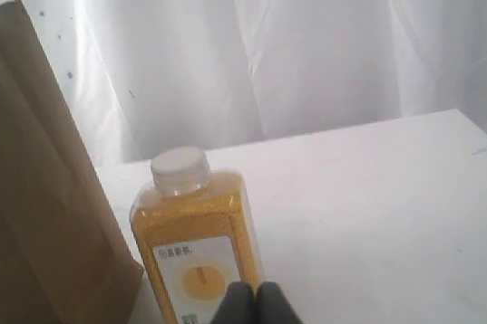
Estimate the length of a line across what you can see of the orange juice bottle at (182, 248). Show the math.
Actual size ≈ 8.6 cm
Endpoints: (145, 262), (252, 225)
Size in the image = √((252 - 145)² + (262 - 225)²) = 113 px
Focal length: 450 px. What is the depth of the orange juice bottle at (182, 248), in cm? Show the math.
Distance from the camera = focal length · actual size / size in the image = 450 · 8.6 / 113 = 34.2 cm
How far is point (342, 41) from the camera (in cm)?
76.9
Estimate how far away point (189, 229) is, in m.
0.325
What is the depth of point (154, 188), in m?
0.339
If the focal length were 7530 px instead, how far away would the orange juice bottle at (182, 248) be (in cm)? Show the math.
Distance from the camera = focal length · actual size / size in the image = 7530 · 8.6 / 113 = 573.1 cm
